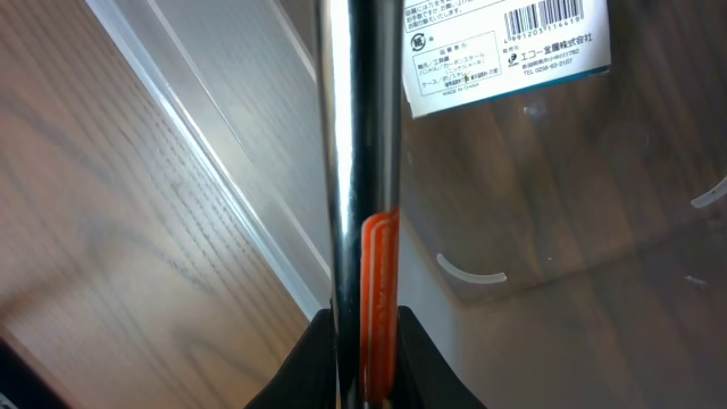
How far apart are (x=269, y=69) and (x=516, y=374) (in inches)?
8.82

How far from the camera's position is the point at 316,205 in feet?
0.673

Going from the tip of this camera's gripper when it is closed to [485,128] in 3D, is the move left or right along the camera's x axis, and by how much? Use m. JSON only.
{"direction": "right", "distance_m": 0.060}

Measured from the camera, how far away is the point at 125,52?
0.193m

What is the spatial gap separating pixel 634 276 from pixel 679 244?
2.5 centimetres

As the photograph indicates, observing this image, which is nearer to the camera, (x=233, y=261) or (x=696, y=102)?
(x=696, y=102)

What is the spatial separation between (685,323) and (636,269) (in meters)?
0.042

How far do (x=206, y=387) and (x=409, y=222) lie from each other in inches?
7.99

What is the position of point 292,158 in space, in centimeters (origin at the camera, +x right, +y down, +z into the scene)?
(-3.6, -2.4, 19.8)

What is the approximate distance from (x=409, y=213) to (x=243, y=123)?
10.0 centimetres

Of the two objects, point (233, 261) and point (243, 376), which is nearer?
point (233, 261)

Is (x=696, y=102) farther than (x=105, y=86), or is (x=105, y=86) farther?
(x=105, y=86)

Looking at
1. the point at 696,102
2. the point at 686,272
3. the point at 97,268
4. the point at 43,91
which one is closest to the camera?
the point at 696,102

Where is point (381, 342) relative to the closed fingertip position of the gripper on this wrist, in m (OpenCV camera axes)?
(0.004, -0.011, -0.031)

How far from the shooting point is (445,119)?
0.585 ft

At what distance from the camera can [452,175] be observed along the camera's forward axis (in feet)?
0.613

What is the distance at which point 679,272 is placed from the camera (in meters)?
0.185

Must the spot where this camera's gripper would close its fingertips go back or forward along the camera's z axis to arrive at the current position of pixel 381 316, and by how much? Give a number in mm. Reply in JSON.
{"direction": "back", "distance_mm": 32}

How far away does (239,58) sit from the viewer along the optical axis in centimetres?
18.4

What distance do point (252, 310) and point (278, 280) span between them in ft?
0.105

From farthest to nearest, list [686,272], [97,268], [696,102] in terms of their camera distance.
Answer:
1. [97,268]
2. [686,272]
3. [696,102]

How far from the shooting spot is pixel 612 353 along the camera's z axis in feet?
0.678

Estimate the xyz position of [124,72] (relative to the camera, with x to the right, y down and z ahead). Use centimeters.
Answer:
(-12.7, -7.1, 19.7)

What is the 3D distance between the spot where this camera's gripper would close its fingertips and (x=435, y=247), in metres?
0.116

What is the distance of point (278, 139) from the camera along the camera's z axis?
0.195 metres

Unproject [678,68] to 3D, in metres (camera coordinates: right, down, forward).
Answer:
(0.135, -0.057, 0.155)

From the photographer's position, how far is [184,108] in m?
0.199
